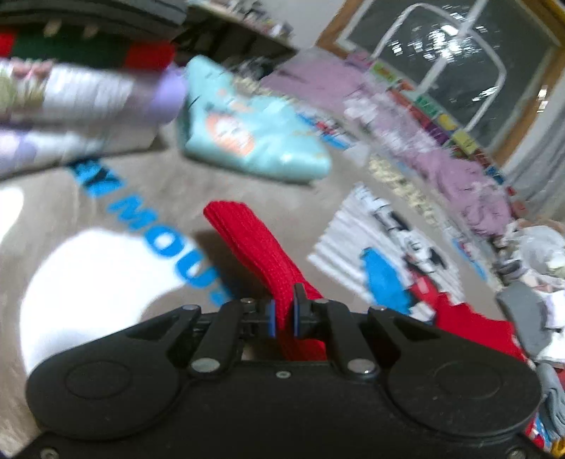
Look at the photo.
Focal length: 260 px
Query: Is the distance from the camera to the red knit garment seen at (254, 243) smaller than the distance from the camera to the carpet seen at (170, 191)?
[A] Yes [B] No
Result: A
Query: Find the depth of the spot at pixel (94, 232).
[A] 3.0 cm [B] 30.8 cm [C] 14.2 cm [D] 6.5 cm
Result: C
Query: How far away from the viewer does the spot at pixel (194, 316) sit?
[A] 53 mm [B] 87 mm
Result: B
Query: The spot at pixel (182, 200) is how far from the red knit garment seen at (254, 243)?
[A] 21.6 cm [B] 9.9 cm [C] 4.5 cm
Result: B
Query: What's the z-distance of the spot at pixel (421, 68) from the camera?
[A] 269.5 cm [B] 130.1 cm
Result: B
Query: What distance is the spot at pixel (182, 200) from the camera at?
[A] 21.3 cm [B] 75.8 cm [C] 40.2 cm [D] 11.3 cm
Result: A
